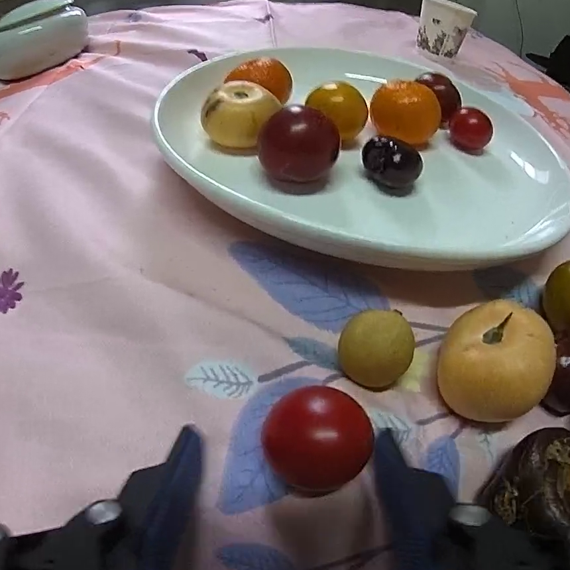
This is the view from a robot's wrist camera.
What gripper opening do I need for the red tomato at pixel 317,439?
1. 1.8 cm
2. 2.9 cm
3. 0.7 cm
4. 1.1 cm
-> 2. 2.9 cm
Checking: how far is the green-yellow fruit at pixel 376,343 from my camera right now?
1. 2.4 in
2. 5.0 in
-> 2. 5.0 in
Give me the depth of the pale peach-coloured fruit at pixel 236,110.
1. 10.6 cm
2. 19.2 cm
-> 2. 19.2 cm
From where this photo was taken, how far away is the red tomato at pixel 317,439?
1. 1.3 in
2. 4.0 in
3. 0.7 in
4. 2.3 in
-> 2. 4.0 in
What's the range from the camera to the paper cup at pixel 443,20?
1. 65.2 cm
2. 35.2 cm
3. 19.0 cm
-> 2. 35.2 cm
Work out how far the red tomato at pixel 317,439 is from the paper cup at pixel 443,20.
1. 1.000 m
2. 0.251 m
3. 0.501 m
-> 3. 0.501 m
